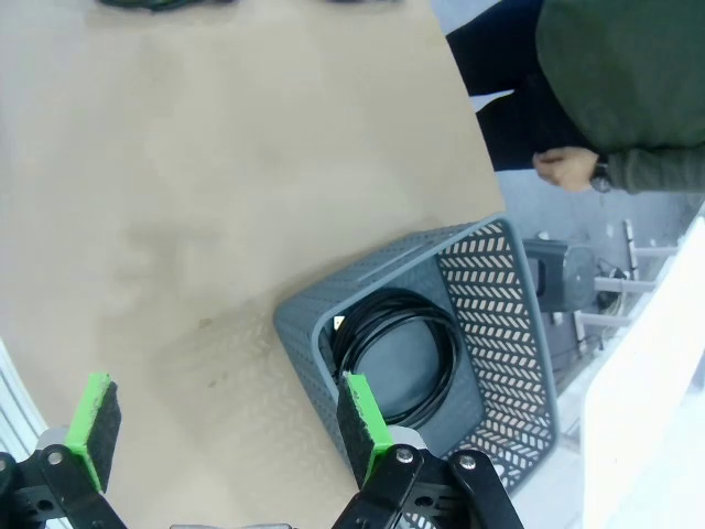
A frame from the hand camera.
<question>Please tell me the depth of the spot at 129,162 as seen from the camera. Answer in inches. Answer in a sentence.</question>
<answer>The z-distance from the camera to the spot at 129,162 is 14 in.</answer>
<question>What depth would a depth sensor at the camera report for the spot at 12,161? Answer in inches. Answer in a sentence.</question>
<answer>In camera coordinates, the spot at 12,161 has a depth of 11 in.</answer>
<question>what is distance of the spot at 195,270 to the camera
Answer in inches. Answer in a sentence.</question>
<answer>The z-distance from the camera to the spot at 195,270 is 14 in.</answer>
<question>At what distance from the camera does the spot at 225,127 appear? Answer in inches. Answer in a sentence.</question>
<answer>The distance between the camera and the spot at 225,127 comes out to 14 in.</answer>
<question>Along the viewing direction, how far away is the spot at 143,191? Answer in inches. Answer in a sentence.</question>
<answer>The camera is separated from the spot at 143,191 by 14 in.</answer>
<question>How far is it from the spot at 12,161 over to the spot at 143,191? Answer in inches. Answer in a sentence.</question>
<answer>The direct distance between the spot at 12,161 and the spot at 143,191 works out to 6 in.</answer>
<question>Judging from the image, how far is the spot at 314,164 from the spot at 210,215? Answer in inches. Answer in a sentence.</question>
<answer>The spot at 314,164 and the spot at 210,215 sit about 4 in from each other.</answer>
<question>For this image, determine the depth of the spot at 314,164. Answer in inches. Answer in a sentence.</question>
<answer>Relative to the camera, the spot at 314,164 sits at a depth of 14 in.</answer>
